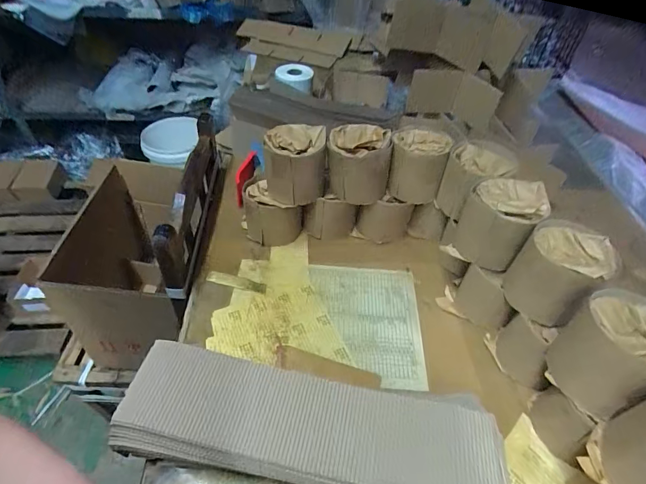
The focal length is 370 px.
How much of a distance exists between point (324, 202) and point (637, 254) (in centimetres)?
60.4

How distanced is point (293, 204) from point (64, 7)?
5.049 feet

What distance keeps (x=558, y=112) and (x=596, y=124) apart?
17.1cm

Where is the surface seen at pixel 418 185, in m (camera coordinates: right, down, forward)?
(0.162, -0.096, 0.629)

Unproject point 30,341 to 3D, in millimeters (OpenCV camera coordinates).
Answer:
(-1056, 359, 1338)

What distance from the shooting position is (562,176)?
721 mm

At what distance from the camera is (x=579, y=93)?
5.102ft

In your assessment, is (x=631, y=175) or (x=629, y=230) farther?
(x=631, y=175)

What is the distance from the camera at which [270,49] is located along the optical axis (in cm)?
132.5

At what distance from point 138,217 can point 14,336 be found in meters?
0.795

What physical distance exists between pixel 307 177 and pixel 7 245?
1685 millimetres

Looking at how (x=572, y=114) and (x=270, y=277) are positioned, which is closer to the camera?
(x=270, y=277)

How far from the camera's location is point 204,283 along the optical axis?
60.7cm

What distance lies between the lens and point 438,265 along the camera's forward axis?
0.644 metres

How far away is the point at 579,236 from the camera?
46.7cm

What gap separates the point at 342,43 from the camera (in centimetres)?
111.6

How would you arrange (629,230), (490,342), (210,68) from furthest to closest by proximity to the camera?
(210,68) → (629,230) → (490,342)

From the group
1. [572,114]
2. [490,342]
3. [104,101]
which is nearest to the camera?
[490,342]

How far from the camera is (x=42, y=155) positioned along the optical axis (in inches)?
78.70

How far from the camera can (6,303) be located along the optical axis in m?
1.350

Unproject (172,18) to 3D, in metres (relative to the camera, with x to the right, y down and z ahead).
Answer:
(-0.647, -0.960, 1.596)

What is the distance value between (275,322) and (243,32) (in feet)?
3.732

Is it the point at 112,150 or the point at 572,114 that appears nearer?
the point at 572,114
